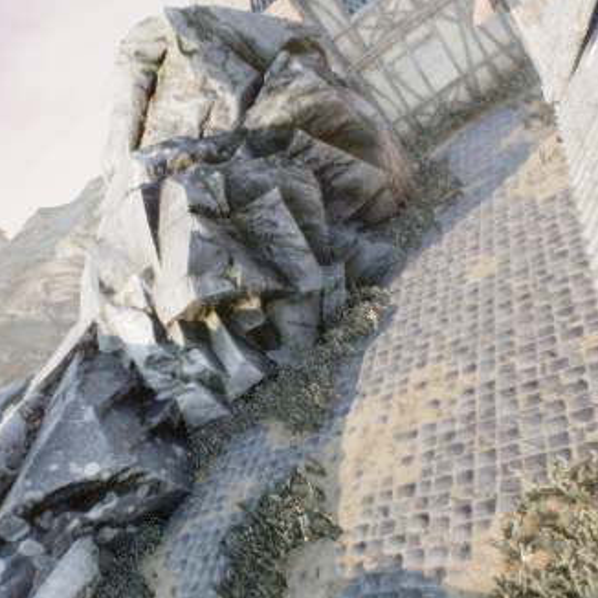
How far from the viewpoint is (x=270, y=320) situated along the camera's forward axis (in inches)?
476

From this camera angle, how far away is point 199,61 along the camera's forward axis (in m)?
14.1

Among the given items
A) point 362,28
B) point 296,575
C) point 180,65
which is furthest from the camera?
point 362,28

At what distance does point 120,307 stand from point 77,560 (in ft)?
18.2

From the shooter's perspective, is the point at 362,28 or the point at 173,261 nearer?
the point at 173,261

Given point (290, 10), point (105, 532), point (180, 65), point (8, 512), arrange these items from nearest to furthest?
point (8, 512) < point (105, 532) < point (180, 65) < point (290, 10)

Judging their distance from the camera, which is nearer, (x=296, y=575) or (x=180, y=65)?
(x=296, y=575)

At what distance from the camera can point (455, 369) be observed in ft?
28.8

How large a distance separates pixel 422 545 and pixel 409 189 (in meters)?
10.6

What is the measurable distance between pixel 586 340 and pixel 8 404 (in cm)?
1505

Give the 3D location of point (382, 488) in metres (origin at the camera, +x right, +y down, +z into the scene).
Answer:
(1.01, 2.43, 7.56)

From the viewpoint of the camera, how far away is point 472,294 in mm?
10229

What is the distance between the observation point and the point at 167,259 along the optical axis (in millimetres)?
12111

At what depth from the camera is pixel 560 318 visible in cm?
842

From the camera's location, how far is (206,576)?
804cm

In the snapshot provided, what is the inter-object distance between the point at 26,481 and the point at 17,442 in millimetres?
1168

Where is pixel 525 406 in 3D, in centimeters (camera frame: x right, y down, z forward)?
(256, 130, 740)

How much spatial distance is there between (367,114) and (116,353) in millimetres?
8357

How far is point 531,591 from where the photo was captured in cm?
540

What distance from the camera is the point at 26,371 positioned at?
41.0 metres

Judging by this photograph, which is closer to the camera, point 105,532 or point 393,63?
point 105,532

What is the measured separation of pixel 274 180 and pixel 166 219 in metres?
2.49

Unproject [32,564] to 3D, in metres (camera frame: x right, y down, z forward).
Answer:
(-4.34, 4.33, 8.56)
